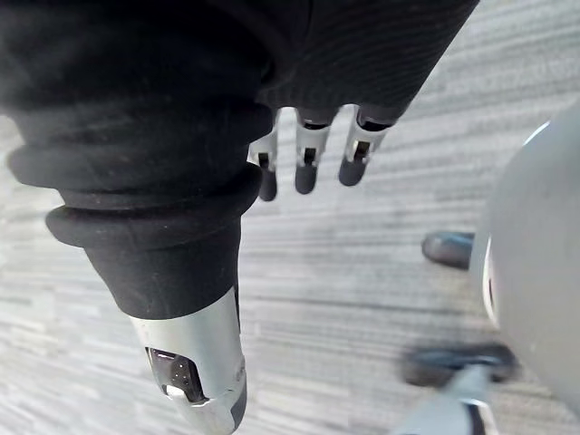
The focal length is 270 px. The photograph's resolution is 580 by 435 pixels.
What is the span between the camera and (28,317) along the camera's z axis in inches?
47.24

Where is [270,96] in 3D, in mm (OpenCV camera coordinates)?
(-4, -38, 80)

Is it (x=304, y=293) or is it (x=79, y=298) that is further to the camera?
(x=79, y=298)

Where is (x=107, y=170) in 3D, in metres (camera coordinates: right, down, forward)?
(-0.031, -0.010, 0.048)

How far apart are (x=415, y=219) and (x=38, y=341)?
5.026 ft

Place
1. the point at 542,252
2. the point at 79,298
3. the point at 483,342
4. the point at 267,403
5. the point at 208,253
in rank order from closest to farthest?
the point at 208,253 < the point at 542,252 < the point at 483,342 < the point at 267,403 < the point at 79,298

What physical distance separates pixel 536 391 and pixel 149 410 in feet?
3.278

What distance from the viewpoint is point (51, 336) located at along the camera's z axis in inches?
43.97

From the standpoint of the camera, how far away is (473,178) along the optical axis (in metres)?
0.533

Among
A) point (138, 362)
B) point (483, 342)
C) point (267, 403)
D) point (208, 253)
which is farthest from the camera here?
point (138, 362)

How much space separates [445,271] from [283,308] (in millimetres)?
370

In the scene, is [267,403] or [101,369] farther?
[101,369]

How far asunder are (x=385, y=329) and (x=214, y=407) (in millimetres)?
581

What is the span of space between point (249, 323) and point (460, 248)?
1.703ft

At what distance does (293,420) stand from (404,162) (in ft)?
2.150

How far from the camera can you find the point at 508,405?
494mm

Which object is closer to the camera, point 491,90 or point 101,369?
point 491,90

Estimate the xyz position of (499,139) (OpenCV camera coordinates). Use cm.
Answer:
(40.7, -16.6, 51.8)

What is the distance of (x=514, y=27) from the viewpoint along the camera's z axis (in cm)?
51.3

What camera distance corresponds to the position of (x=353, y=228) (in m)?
0.622

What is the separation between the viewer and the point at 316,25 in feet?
0.191

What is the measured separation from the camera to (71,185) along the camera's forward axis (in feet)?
0.167

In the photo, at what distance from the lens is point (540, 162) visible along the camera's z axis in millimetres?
171
